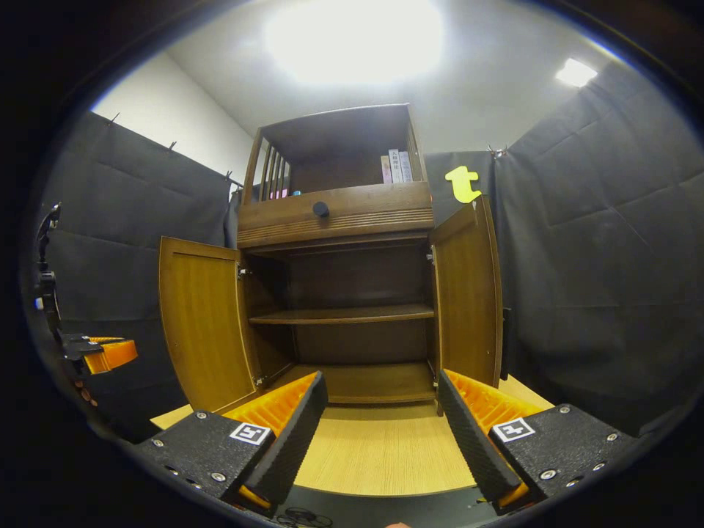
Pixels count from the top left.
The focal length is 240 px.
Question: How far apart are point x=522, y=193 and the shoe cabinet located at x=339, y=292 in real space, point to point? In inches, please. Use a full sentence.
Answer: Going straight from point x=522, y=193 to the shoe cabinet located at x=339, y=292 covers 42.5 in.

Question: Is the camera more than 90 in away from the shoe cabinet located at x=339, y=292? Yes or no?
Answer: no

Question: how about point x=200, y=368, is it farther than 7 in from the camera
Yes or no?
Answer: yes

